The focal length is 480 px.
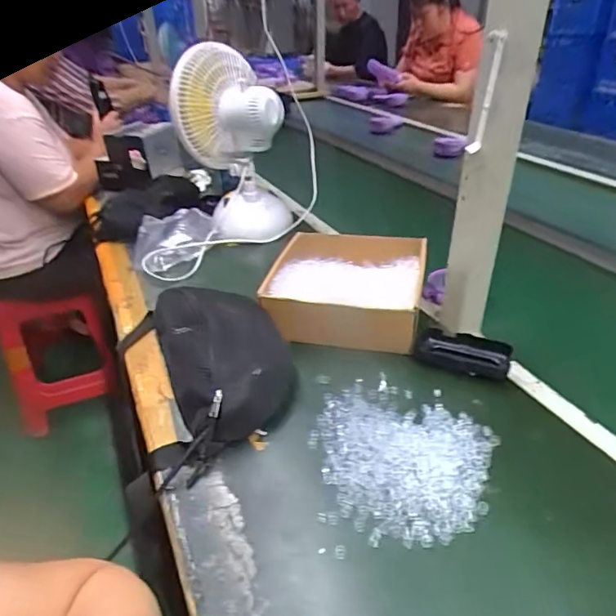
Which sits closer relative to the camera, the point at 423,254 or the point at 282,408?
the point at 282,408

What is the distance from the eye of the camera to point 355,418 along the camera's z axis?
520mm

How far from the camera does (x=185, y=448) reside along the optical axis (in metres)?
0.49

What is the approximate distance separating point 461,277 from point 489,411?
174 millimetres

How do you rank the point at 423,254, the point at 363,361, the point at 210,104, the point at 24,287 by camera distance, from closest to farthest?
1. the point at 363,361
2. the point at 423,254
3. the point at 210,104
4. the point at 24,287

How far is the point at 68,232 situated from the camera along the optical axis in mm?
1233

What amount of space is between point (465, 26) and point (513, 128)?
1.75 m

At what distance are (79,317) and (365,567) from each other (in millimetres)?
1271

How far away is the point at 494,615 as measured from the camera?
1.173ft

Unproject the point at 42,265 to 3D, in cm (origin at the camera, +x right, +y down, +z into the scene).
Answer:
(-65.2, -10.6, 119.2)

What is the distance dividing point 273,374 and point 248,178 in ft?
1.63

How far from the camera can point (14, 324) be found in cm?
134.3

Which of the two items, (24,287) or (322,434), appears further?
(24,287)

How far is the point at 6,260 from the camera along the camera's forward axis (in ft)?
3.91

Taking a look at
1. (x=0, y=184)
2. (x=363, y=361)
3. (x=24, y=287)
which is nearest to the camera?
(x=363, y=361)

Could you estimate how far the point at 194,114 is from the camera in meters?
0.86

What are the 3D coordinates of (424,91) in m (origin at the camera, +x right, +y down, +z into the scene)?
(0.529, -0.985, 2.200)

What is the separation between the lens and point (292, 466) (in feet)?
1.59

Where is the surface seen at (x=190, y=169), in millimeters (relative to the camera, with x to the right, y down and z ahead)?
(-301, -355, 1242)

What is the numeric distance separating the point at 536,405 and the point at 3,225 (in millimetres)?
1232

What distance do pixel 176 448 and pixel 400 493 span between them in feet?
0.75

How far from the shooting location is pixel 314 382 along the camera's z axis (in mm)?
582

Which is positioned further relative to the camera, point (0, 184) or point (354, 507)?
point (0, 184)
